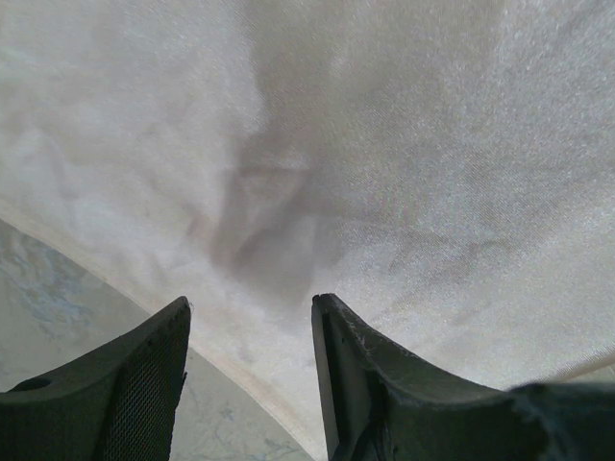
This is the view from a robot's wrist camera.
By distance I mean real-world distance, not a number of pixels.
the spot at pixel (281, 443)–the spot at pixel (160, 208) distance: 7 inches
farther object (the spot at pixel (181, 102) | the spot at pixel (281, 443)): the spot at pixel (281, 443)
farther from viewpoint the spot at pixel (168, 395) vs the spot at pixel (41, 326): the spot at pixel (41, 326)
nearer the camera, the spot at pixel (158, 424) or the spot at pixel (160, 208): the spot at pixel (158, 424)
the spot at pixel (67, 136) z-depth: 6 inches
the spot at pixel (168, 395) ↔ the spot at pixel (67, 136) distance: 4 inches
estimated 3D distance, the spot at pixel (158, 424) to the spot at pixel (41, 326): 6 inches
